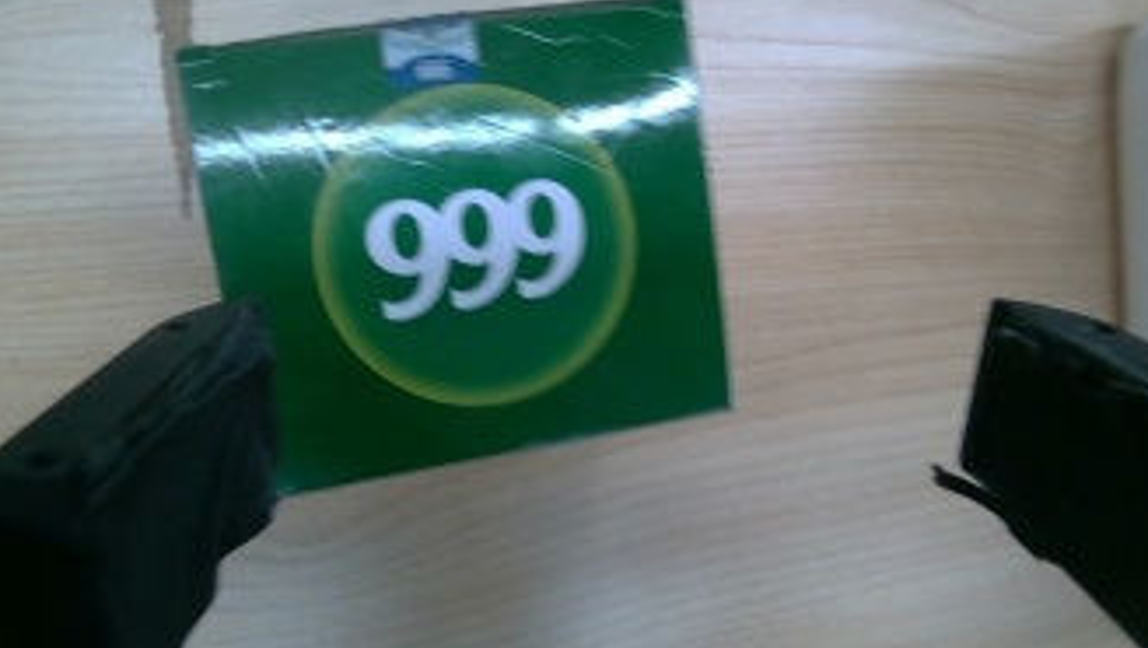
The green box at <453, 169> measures 8.4 centimetres across.
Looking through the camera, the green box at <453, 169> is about 12.8 centimetres away.
